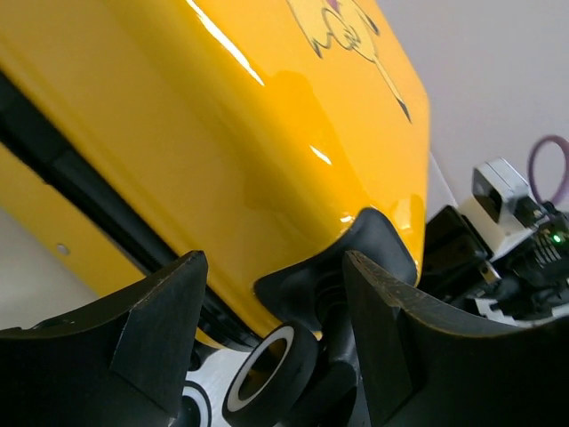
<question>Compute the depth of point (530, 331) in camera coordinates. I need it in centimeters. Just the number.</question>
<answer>4.0</answer>
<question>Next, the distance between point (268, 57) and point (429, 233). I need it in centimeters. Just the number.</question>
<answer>24.5</answer>
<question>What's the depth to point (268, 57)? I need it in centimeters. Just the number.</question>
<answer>14.8</answer>
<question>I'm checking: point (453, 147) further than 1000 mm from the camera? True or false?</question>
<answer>False</answer>
